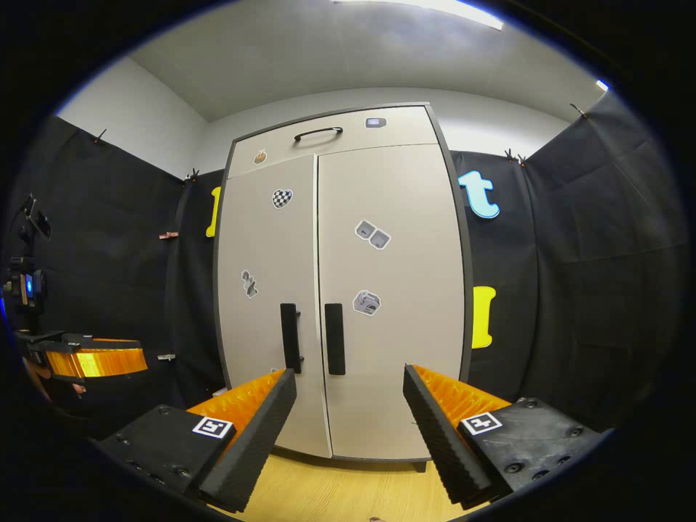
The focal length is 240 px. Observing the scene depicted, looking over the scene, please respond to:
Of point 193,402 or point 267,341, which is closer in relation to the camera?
point 267,341

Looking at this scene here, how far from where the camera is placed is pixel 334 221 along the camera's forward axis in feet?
1.278

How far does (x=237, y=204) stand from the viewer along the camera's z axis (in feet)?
1.559

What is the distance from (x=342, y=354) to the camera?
1.101 feet

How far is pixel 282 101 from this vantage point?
143.3 cm

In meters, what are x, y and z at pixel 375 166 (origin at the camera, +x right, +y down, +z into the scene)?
(0.051, -0.200, 0.396)

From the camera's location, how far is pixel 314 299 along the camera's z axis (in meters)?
0.388

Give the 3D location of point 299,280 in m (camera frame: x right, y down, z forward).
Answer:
(-0.085, 0.040, 0.401)

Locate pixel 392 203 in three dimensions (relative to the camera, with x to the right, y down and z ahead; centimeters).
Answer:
(7.7, -11.3, 38.1)

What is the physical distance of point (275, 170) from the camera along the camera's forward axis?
18.35 inches

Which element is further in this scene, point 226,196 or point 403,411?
point 226,196

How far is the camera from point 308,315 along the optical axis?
38.6 centimetres

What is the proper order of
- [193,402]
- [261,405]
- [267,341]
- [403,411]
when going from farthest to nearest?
1. [193,402]
2. [267,341]
3. [403,411]
4. [261,405]

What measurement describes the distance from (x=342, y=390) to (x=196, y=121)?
2.389m

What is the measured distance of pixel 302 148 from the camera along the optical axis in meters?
0.476

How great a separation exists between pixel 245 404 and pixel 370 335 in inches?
11.48

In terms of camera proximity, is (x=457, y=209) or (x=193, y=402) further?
(x=193, y=402)

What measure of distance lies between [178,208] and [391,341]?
1376 millimetres

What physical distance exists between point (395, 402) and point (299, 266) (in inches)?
13.07

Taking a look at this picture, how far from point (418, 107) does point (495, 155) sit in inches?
33.80

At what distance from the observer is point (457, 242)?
35.6cm

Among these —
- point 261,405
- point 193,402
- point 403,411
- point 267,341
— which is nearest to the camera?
point 261,405

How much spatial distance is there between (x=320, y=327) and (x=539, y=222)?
3.689ft
